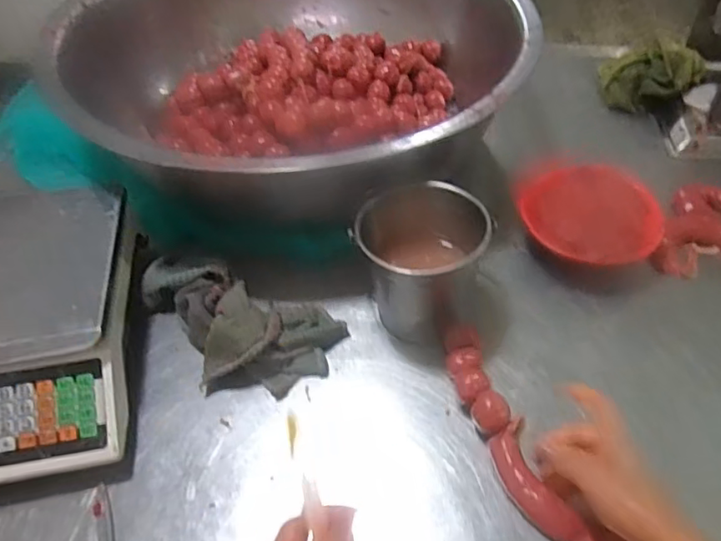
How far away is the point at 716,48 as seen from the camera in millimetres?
875

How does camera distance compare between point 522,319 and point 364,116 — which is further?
point 364,116

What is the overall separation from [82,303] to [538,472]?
48.8 cm

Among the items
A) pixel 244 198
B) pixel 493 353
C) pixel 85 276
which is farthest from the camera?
pixel 244 198

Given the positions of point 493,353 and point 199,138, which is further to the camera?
point 199,138

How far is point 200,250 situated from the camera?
778 mm

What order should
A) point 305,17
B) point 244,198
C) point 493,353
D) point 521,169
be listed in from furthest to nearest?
point 305,17, point 521,169, point 244,198, point 493,353

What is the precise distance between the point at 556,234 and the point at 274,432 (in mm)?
424

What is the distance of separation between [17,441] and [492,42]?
765mm

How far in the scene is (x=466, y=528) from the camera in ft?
1.641

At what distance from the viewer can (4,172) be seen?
34.76 inches

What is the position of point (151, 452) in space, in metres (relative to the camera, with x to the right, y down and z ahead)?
(-0.204, 0.181, 0.582)

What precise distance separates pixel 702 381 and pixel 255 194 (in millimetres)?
568

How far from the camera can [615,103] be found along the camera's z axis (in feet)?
3.020

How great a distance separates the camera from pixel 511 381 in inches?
22.28

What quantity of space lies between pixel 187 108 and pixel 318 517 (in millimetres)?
691

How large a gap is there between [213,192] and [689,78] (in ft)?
2.478

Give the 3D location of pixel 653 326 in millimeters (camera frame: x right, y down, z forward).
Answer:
(338, 64, 628)

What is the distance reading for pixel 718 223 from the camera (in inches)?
27.25

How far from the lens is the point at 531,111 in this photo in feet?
3.097

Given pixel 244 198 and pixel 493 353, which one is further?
pixel 244 198

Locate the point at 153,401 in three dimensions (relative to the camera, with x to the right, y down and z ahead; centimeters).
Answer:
(-21.6, 14.0, 62.3)

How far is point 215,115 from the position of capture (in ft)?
2.883
